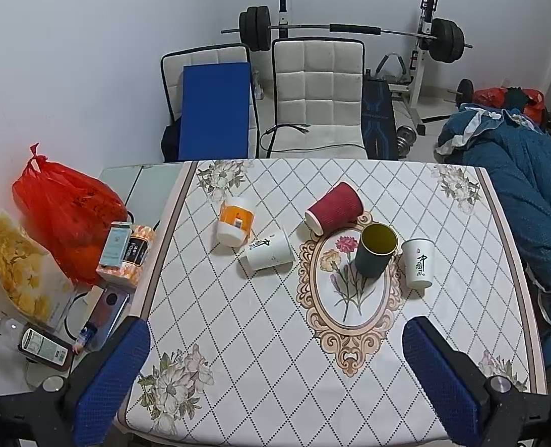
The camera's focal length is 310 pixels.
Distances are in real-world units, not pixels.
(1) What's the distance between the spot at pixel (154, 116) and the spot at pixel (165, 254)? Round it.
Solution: The straight-line distance between the spot at pixel (154, 116) and the spot at pixel (165, 254) is 80 cm.
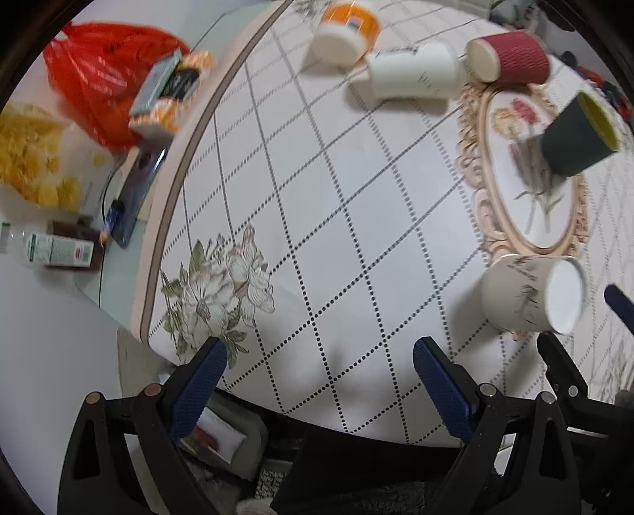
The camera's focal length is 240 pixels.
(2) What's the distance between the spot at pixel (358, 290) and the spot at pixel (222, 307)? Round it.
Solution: The straight-line distance between the spot at pixel (358, 290) and the spot at pixel (222, 307) is 14 cm.
